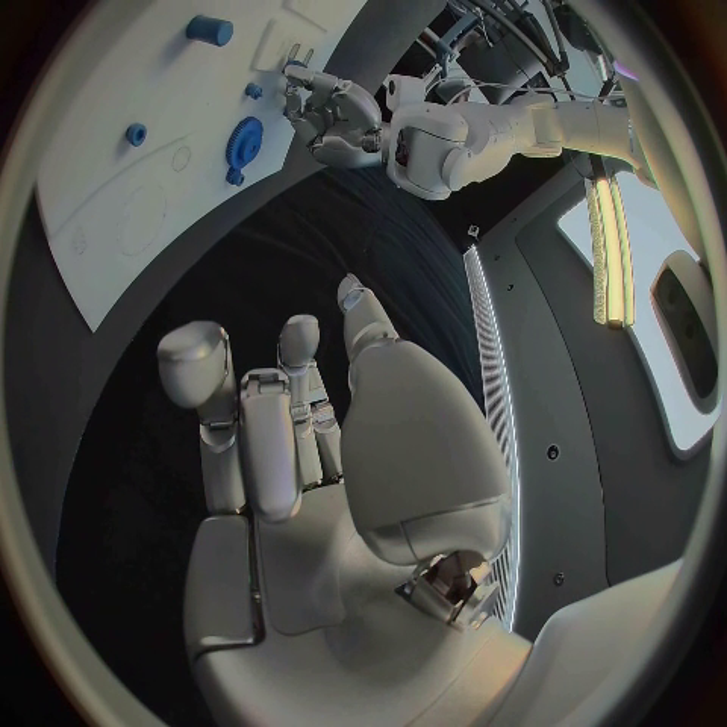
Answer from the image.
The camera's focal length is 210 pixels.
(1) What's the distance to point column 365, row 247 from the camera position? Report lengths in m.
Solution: 1.237 m.
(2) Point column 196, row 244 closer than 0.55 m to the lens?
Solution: Yes.
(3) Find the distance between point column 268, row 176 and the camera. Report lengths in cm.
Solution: 32.7 cm.
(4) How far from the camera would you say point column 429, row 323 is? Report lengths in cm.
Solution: 139.8 cm.
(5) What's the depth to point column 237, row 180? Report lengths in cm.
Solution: 21.5 cm.
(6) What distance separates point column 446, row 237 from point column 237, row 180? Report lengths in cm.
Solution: 275.7 cm.
